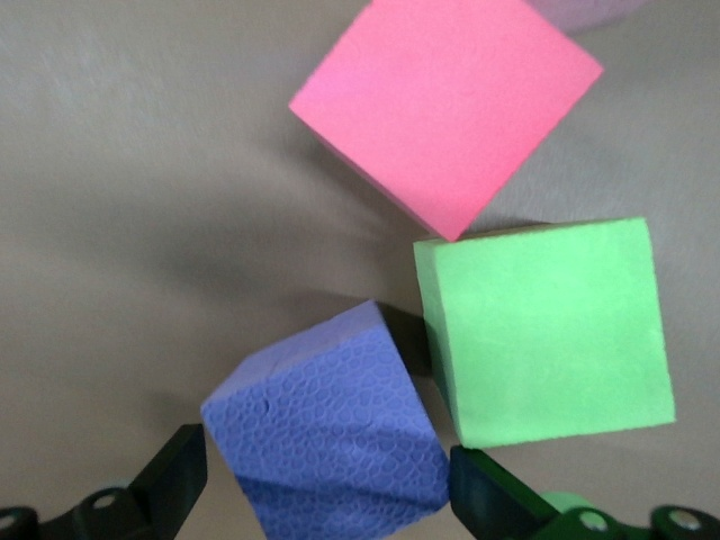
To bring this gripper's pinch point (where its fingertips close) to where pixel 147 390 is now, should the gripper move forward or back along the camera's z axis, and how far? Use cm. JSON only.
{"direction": "forward", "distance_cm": 2.7}

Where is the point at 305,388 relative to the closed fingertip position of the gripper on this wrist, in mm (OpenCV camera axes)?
(-6, -26, -40)

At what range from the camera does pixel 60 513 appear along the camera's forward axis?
0.655ft

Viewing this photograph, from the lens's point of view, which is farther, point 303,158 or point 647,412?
point 303,158

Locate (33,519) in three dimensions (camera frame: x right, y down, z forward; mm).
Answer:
(-76, 57, 100)

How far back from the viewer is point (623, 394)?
113mm

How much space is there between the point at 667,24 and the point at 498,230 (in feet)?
0.333

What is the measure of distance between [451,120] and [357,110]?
24 mm

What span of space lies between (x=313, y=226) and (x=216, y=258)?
0.142ft

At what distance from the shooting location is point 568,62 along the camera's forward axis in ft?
0.339

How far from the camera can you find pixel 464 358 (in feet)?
0.378

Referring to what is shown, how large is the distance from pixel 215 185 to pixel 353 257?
0.211 feet

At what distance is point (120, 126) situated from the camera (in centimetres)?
17.8

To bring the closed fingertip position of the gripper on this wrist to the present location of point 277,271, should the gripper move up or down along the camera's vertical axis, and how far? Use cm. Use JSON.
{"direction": "up", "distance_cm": 6.0}

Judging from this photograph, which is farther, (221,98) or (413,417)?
(221,98)

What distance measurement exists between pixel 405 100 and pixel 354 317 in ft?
0.243

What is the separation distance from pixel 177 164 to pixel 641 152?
18.5 centimetres

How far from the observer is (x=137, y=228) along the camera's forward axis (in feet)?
0.599

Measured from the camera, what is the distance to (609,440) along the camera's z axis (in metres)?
0.181

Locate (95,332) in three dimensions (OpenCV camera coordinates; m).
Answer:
(-0.117, 0.027, 0.189)

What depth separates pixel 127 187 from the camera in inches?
7.13

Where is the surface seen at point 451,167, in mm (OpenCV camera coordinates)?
(22, -26, 109)

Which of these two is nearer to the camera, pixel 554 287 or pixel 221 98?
pixel 554 287

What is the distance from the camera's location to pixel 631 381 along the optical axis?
0.113 m

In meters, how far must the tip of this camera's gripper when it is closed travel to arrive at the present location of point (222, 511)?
0.078
